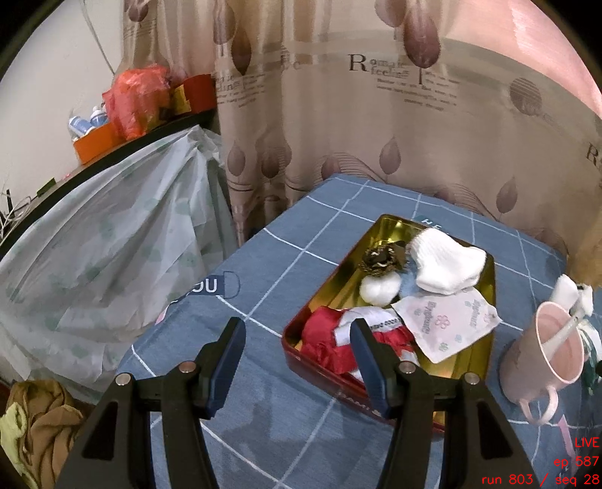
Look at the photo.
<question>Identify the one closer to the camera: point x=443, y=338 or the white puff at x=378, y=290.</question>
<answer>point x=443, y=338</answer>
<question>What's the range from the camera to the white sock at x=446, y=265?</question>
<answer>approximately 7.7 inches</answer>
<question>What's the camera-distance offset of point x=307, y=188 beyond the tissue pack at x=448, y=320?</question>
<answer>approximately 16.1 inches</answer>
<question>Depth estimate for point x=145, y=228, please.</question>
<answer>approximately 21.0 inches</answer>
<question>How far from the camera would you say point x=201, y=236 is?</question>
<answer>approximately 26.0 inches</answer>
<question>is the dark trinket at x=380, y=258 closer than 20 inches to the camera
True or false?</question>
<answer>true</answer>
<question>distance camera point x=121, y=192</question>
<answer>approximately 17.6 inches</answer>
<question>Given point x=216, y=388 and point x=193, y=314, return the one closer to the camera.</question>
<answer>point x=216, y=388</answer>
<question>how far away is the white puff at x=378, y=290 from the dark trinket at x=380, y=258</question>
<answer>approximately 1.3 inches</answer>
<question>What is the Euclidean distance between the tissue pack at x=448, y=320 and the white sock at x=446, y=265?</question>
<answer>approximately 2.1 inches</answer>
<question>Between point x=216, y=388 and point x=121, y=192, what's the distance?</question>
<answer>approximately 23.9 inches</answer>
